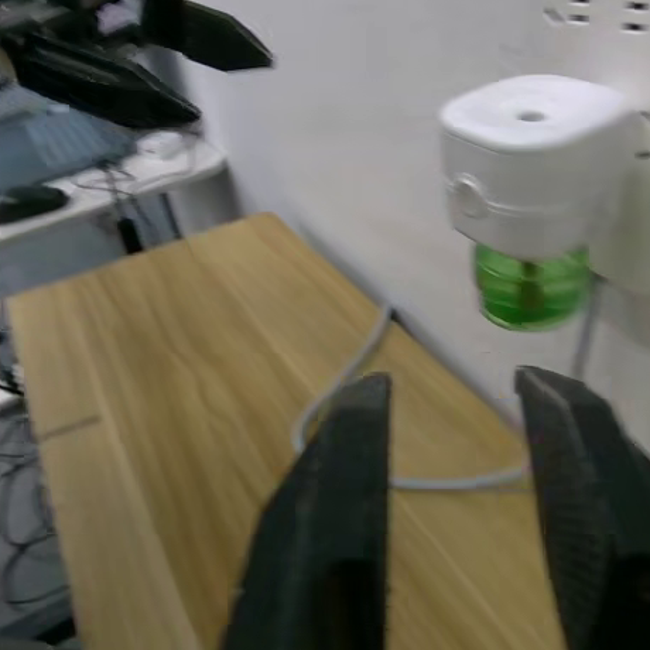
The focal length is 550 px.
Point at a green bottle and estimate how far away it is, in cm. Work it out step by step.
Location: (526, 296)
Edges: (478, 286), (588, 291)
Apparent size = √((588 − 478)² + (291 − 286)²) = 110 px
True size ≈ 4.3 cm
Distance from the camera = focal length × true size ÷ apparent size = 550 × 4.3 ÷ 110 = 21.5 cm
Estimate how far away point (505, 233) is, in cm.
18.9
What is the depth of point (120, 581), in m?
0.325
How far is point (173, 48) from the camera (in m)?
0.260
